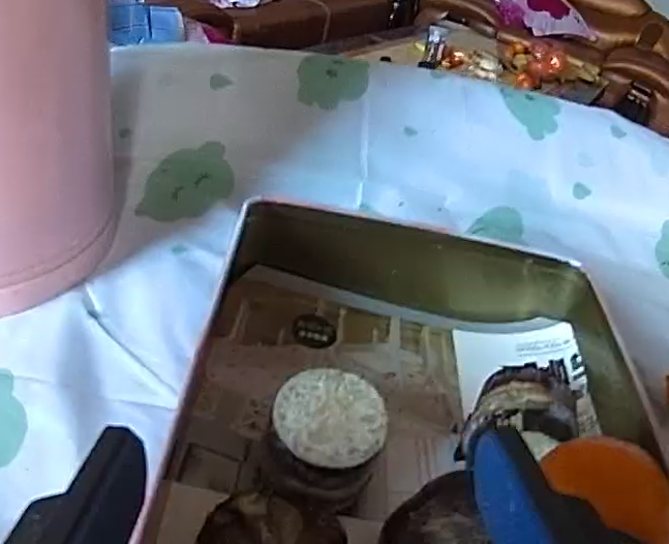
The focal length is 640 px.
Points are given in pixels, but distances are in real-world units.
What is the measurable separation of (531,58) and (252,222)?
2028mm

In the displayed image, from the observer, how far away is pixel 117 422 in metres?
0.20

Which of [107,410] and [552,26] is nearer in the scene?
[107,410]

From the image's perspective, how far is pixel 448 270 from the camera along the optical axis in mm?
270

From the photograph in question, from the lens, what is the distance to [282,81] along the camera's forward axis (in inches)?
14.44

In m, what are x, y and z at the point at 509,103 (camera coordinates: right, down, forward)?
(0.115, -0.110, 0.393)

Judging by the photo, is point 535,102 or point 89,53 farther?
point 535,102

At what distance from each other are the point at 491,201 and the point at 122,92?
0.23 metres

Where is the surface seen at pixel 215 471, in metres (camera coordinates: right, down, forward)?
(-0.038, 0.064, 0.193)

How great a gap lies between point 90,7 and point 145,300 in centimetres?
12.4

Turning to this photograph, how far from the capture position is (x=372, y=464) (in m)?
0.18

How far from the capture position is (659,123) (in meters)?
2.91

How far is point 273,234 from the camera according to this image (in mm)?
265

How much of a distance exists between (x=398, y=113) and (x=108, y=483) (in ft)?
1.05

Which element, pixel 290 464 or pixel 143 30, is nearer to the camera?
pixel 290 464

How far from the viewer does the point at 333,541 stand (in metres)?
0.16

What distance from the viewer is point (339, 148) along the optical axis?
1.180ft

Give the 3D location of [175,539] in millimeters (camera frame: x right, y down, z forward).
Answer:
(-46, 78, 169)

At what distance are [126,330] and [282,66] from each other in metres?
0.20

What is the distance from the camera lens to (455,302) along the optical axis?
27.9cm

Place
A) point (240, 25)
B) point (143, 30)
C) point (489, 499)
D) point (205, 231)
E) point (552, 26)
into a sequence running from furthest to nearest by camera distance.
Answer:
point (552, 26) > point (240, 25) > point (143, 30) > point (205, 231) > point (489, 499)

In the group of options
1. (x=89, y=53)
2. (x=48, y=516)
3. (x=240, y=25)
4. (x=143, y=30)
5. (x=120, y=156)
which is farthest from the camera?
(x=240, y=25)

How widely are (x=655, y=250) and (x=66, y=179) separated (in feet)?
1.17
